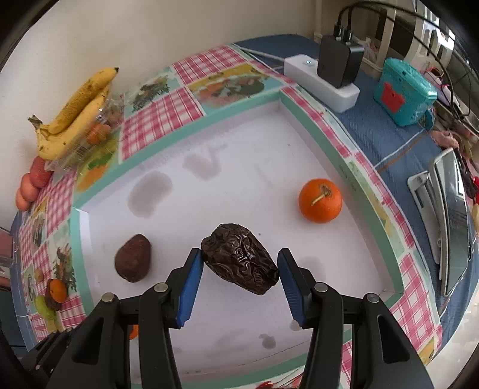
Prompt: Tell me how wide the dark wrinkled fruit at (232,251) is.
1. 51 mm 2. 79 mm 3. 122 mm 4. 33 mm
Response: 4

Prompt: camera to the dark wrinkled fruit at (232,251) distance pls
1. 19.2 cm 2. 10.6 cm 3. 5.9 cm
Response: 2

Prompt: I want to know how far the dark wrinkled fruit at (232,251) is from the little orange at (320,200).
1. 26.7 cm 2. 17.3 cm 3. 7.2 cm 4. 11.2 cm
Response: 3

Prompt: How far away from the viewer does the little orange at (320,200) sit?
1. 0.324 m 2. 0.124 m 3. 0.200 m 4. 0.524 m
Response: 2

